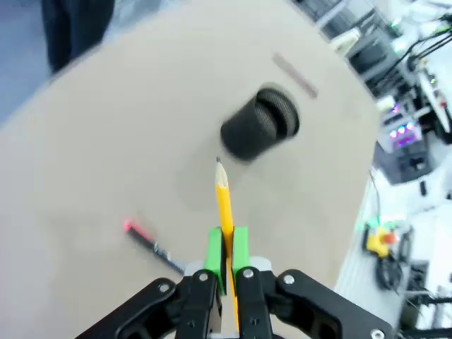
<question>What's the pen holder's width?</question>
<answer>0.070 meters</answer>
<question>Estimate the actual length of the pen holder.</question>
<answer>0.122 meters</answer>
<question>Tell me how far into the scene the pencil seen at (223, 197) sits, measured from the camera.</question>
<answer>0.139 meters</answer>
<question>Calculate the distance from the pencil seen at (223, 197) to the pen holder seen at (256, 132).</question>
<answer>0.220 meters</answer>
